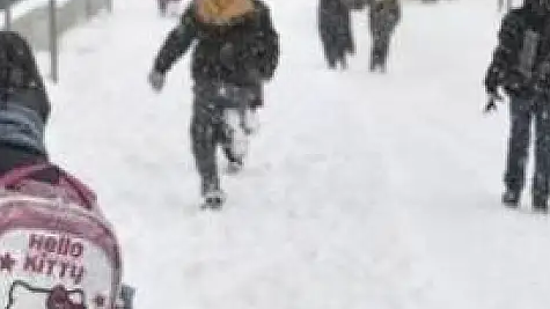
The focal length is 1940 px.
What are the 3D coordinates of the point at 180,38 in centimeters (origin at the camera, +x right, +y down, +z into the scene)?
(-62, -76, 1275)

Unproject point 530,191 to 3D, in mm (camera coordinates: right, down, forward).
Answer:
(1785, 259, 13561)

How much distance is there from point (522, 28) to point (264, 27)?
5.84ft

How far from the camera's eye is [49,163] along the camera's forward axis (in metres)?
3.57

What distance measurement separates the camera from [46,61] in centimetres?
2685

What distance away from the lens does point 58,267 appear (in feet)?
11.2

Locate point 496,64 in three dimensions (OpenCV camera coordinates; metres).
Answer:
(1.50, -0.61, 13.20)

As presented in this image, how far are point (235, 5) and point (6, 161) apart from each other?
30.6ft

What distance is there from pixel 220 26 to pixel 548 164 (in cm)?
239

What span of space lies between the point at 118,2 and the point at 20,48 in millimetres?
48072

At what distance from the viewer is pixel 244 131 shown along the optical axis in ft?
43.9

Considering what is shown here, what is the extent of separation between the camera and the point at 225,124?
13.2 m

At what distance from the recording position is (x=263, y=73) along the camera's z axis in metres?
13.0

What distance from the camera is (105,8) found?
149 ft

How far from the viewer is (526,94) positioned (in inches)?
514

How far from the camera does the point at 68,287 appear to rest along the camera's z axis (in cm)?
342
